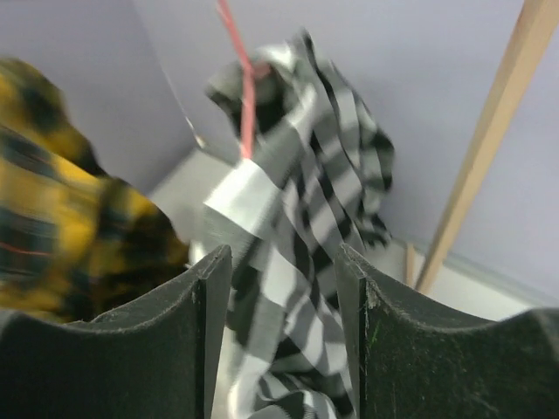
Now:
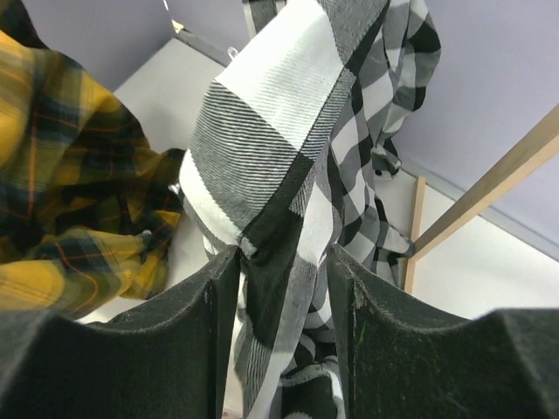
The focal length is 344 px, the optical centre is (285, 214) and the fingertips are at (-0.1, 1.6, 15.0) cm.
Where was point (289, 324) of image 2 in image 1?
[262, 341]
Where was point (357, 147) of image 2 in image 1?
[336, 225]
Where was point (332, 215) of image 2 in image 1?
[294, 274]
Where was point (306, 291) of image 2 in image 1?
[274, 322]
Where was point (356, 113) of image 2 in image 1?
[330, 201]
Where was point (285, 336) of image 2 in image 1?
[258, 347]
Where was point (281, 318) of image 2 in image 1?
[254, 335]
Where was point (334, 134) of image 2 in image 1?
[308, 219]
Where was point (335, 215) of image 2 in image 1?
[299, 273]
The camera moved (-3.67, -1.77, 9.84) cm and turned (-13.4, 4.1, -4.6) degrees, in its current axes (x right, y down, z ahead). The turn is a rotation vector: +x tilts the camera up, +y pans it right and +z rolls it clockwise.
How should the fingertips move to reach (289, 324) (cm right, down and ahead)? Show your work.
Same point in image 1: (262, 341)
Lens distortion: small
With the camera's turn undone = (262, 341) rotated by (13.4, -4.1, 4.6) degrees = (232, 253)
Parallax in y = 253 - 324 = -71 px
Pixels from centre = 253 - 214 = 39 px
Depth = (focal length * move down - pixels from centre * move ahead) / parallax = (344 * (-1.77) - 39 * 9.84) / (-71) = (-608.88 - 383.76) / (-71) = -992.64 / (-71) = 14.0 cm
Right of the camera = (x - centre x) * depth / focal length = (289 - 285) * 14.0 / 344 = 0.2 cm
Down from the camera = (y - centre y) * depth / focal length = (324 - 214) * 14.0 / 344 = 4.5 cm
Offset = (right, down, depth) - fingertips = (0.2, 4.5, 14.0) - (-0.1, 1.6, 15.0) = (0.3, 2.9, -1.0) cm
If I closed now, would that point be between the fingertips? maybe
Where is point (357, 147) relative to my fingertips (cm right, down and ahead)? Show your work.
Same point in image 1: (336, 225)
Lens distortion: small
With the camera's turn undone = (336, 225) rotated by (13.4, -4.1, 4.6) degrees = (314, 147)
Parallax in x = 314 - 357 = -43 px
Pixels from centre = 314 - 285 = 29 px
Depth = (focal length * move right - pixels from centre * move ahead) / parallax = (344 * (-3.67) - 29 * 9.84) / (-43) = (-1262.48 - 285.36) / (-43) = -1547.84 / (-43) = 36.0 cm
Right of the camera = (x - centre x) * depth / focal length = (357 - 285) * 36.0 / 344 = 7.5 cm
Down from the camera = (y - centre y) * depth / focal length = (147 - 214) * 36.0 / 344 = -7.0 cm
Offset = (right, down, depth) - fingertips = (7.5, -7.0, 36.0) - (-0.1, 1.6, 15.0) = (7.6, -8.6, 21.0) cm
If I closed now, would that point be between the fingertips? no
